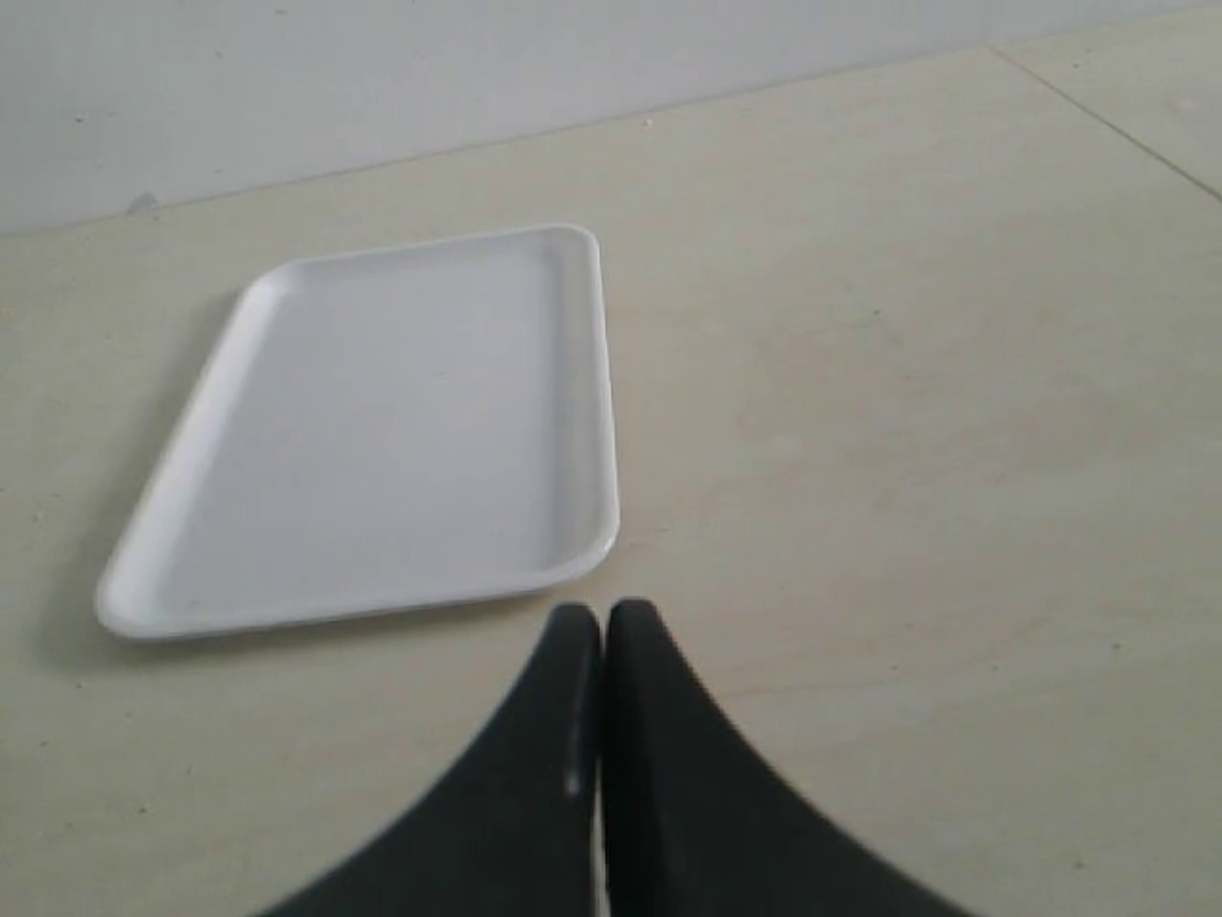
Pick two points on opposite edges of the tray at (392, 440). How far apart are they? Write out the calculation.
True span ~ 19.4 cm
Edges: (162, 458), (609, 400)
Span in pixels = sqrt((609 - 162)**2 + (458 - 400)**2) = 451 px
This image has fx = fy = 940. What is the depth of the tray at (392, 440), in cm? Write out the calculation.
Distance from the camera = focal length * true span / span in pixels = 940 * 19.4 / 451 = 40.4 cm
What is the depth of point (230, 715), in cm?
31.0
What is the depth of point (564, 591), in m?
0.333
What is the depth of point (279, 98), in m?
0.609
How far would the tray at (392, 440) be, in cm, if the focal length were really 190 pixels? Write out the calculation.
Distance from the camera = focal length * true span / span in pixels = 190 * 19.4 / 451 = 8.2 cm
